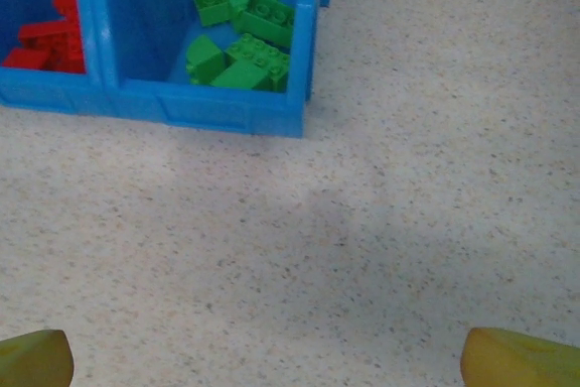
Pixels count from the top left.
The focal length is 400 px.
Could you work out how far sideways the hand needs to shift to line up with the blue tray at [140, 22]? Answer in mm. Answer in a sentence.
It's 97 millimeters to the left.
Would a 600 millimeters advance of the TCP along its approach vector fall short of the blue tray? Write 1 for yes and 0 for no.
0
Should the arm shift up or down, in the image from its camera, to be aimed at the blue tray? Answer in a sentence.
It has to go up to point at the blue tray.
